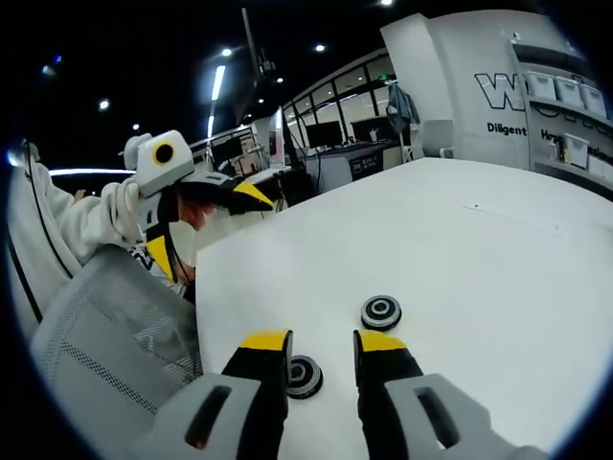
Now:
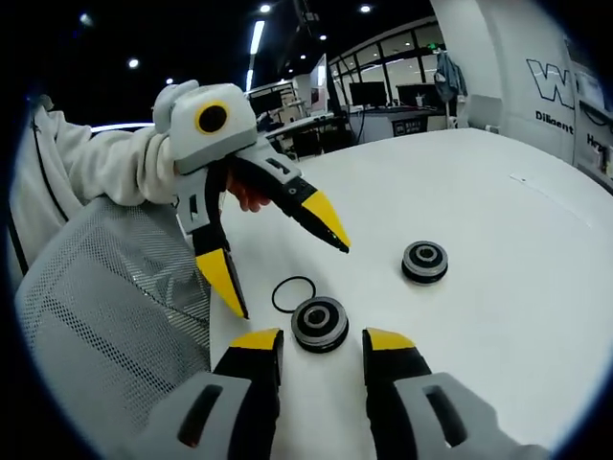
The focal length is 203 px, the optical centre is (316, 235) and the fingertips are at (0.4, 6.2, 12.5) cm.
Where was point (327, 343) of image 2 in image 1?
[306, 391]
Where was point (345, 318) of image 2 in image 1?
[318, 370]
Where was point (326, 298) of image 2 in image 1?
[301, 356]
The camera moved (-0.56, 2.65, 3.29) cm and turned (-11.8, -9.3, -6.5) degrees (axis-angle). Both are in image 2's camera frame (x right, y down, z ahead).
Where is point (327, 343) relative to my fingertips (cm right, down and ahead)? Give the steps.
Match in image 1: (306, 391)
Lens distortion: too large to triangulate
Depth by eye ≈ 12.4 cm
Right of the camera ≈ 0.7 cm
Down from the camera ≈ 7.4 cm
From the fingertips = (right, down, depth) - fingertips = (0.7, 7.4, 12.4) - (0.4, 6.2, 12.5) = (0.3, 1.2, -0.1) cm
Is that point where the fingertips would close? maybe
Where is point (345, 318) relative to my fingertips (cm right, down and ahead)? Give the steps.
Match in image 1: (318, 370)
Lens distortion: too large to triangulate
Depth by eye ≈ 13.4 cm
Right of the camera ≈ 2.0 cm
Down from the camera ≈ 5.9 cm
From the fingertips = (right, down, depth) - fingertips = (2.0, 5.9, 13.4) - (0.4, 6.2, 12.5) = (1.6, -0.3, 0.9) cm
Is that point where the fingertips would close? maybe
